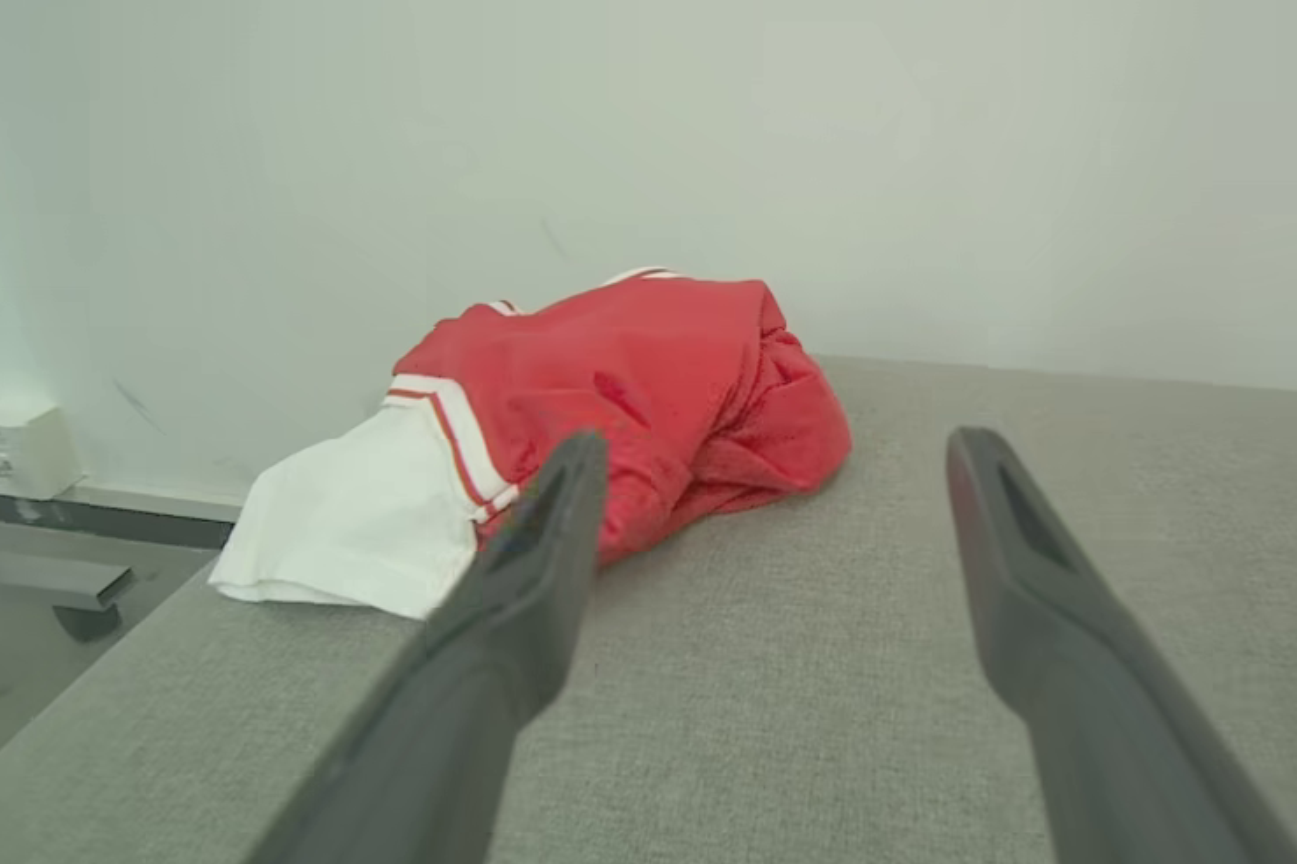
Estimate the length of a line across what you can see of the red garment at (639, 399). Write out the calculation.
True size ≈ 15.3 cm
Endpoints: (456, 464), (798, 344)
Apparent size = √((798 − 456)² + (464 − 344)²) = 362 px
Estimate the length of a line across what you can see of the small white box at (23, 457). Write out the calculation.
True size ≈ 10.5 cm
Endpoints: (2, 398), (38, 497)
Apparent size = √((38 − 2)² + (497 − 398)²) = 105 px
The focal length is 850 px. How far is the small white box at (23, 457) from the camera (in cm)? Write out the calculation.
Distance = focal length × true size / apparent size = 850 × 10.5 / 105 = 85.0 cm
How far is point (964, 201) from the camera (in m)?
0.62
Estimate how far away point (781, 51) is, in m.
0.59
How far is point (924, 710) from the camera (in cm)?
26.5
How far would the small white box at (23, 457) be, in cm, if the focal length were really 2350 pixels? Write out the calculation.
Distance = focal length × true size / apparent size = 2350 × 10.5 / 105 = 235.0 cm
